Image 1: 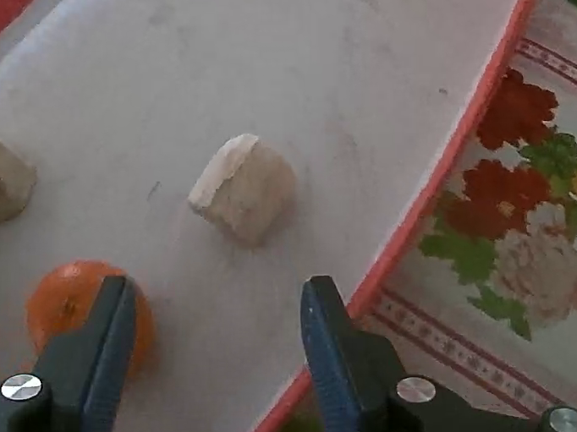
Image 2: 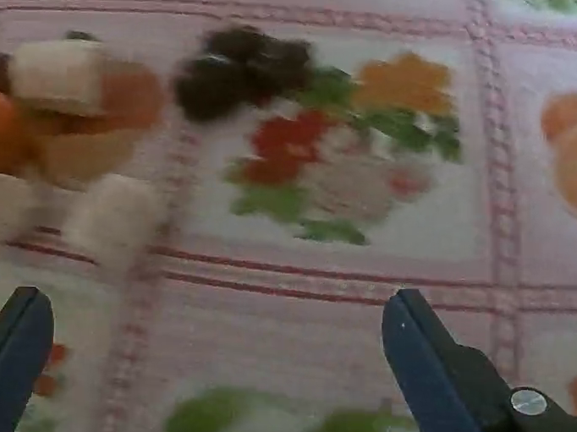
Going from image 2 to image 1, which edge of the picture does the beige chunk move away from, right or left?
left
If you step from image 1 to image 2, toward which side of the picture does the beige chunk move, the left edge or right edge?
left edge
